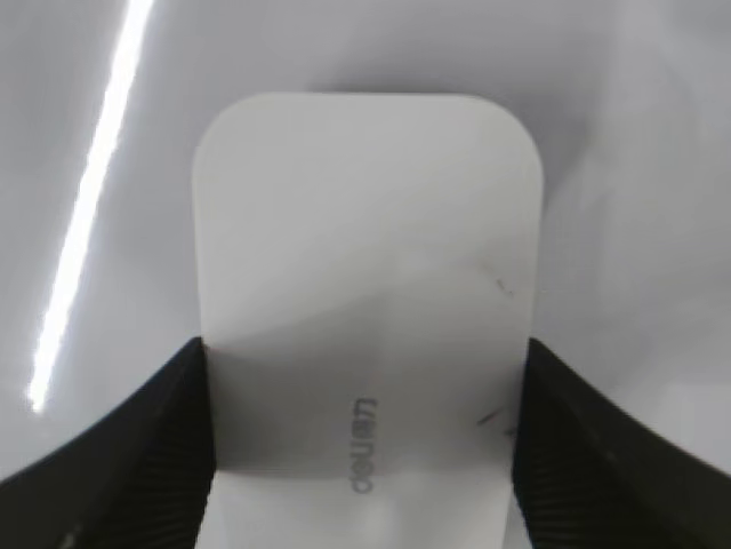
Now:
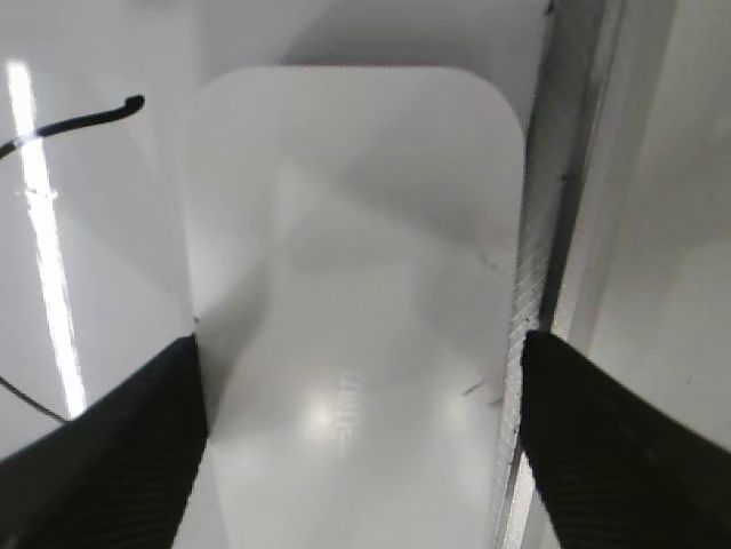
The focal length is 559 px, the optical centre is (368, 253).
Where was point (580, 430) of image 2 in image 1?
on the gripper
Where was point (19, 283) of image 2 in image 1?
out of view
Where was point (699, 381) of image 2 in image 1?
out of view
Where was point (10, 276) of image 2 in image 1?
out of view
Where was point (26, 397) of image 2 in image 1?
out of view
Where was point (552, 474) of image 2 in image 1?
on the gripper
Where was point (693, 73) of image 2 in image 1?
out of view
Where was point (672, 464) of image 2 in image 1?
on the gripper
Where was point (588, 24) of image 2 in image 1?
out of view
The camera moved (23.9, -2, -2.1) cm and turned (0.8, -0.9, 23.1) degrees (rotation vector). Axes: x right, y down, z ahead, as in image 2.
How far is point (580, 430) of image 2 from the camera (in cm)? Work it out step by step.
In image 1: it moves with the camera, so can't triangulate
Depth by eye ≈ 9.2 cm
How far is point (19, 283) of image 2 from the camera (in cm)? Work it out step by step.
In image 1: out of view, so can't triangulate
Depth by eye ≈ 14.3 cm
